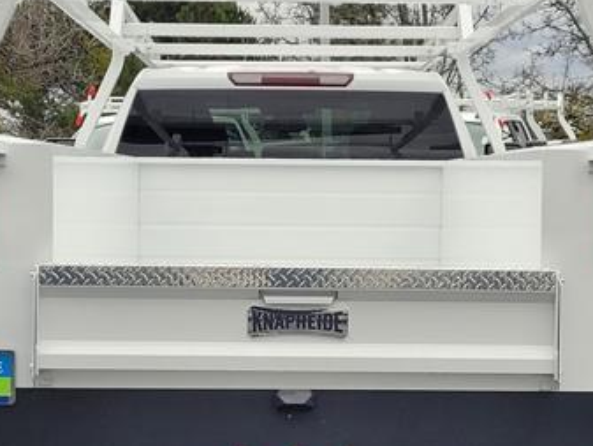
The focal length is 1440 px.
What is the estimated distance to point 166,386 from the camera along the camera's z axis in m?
4.12

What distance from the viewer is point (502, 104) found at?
1403 cm

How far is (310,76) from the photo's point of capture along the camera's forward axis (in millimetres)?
6339

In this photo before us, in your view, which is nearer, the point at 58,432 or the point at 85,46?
the point at 58,432

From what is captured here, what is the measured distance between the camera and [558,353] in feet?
13.5

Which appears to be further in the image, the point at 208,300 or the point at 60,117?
the point at 60,117

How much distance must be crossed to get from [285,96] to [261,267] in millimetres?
2460

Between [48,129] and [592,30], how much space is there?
26276 millimetres

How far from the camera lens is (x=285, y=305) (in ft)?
13.5

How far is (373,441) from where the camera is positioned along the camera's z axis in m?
4.13

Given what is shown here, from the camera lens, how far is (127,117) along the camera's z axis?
21.8 feet

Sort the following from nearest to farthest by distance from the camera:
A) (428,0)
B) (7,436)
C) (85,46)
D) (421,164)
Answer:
(7,436), (421,164), (428,0), (85,46)

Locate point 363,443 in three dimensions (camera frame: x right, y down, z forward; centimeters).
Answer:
(19, 63, 413)

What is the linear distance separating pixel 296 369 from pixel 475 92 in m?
3.86

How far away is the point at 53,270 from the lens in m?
4.07

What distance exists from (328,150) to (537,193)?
2.24 metres

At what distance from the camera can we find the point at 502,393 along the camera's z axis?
413cm

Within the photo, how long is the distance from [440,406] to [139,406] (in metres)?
0.86

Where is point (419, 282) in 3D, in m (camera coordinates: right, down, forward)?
(0.35, 0.17, 4.08)

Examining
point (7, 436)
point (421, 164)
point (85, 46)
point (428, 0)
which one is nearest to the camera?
point (7, 436)

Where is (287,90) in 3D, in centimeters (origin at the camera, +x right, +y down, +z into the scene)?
(-4, -59, 642)

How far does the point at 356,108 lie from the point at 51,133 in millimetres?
23074

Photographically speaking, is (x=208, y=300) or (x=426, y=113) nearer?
(x=208, y=300)
